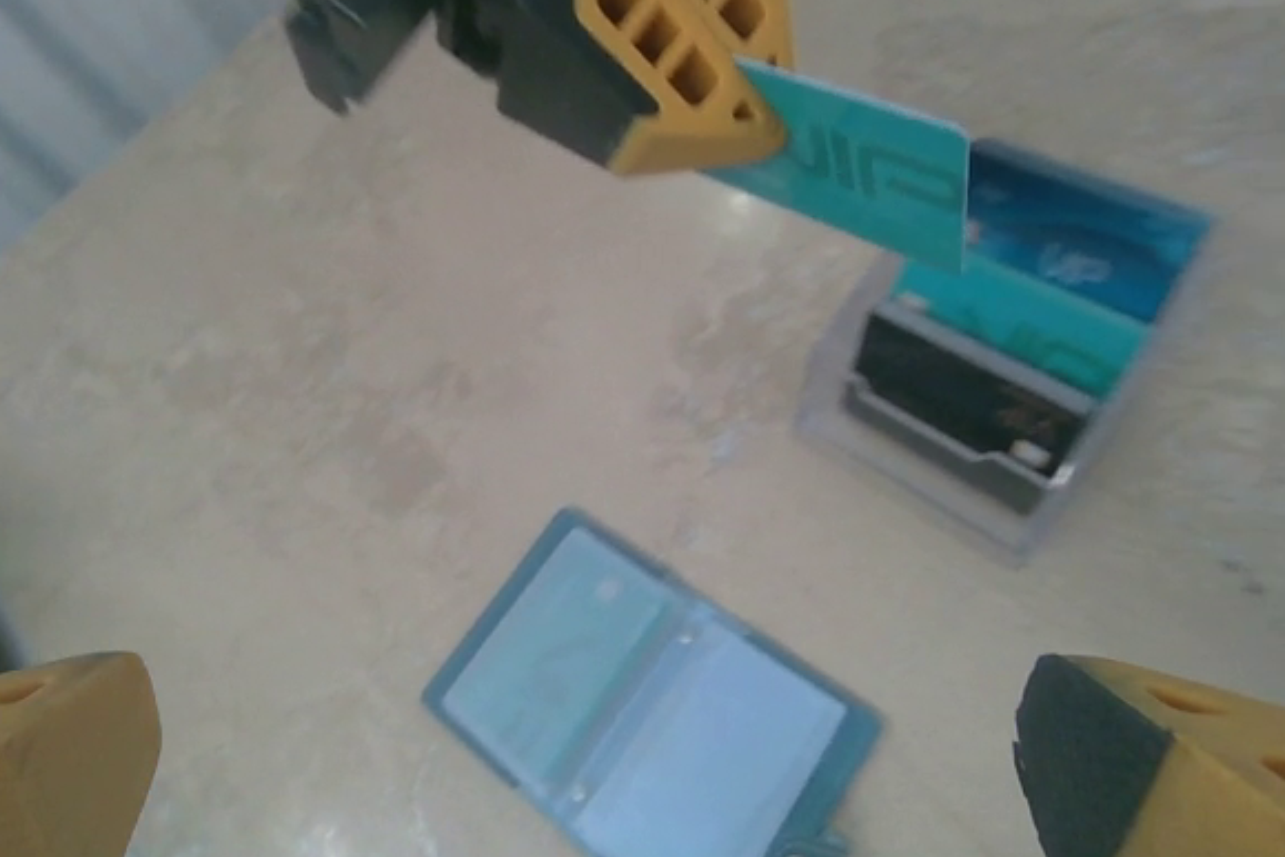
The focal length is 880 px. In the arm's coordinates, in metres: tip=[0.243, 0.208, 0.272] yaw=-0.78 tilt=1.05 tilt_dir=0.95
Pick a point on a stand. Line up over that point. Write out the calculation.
Stand: at (988, 436)
Going straight down, the gripper lands at: (786, 853)
Gap right in the image ≈ 0.094 m
Gap up in the image ≈ 0.137 m
Image right, in the arm's axes = (cos(yaw), sin(yaw)) = (cos(-0.78), sin(-0.78)) = (0.711, -0.703)
Image up, in the arm's axes = (-sin(yaw), cos(yaw)) = (0.703, 0.711)
Move = gap right * image right + gap up * image up = 0.094 * (0.711, -0.703) + 0.137 * (0.703, 0.711) = (0.163, 0.031) m
Goal = tip + move = (0.243, 0.208) + (0.163, 0.031) = (0.406, 0.239) m
Length of the move = sqrt(0.163^2 + 0.031^2) = 0.166 m
Lined up before moving (within 0.02 m)? 0.166 >= 0.02, so no
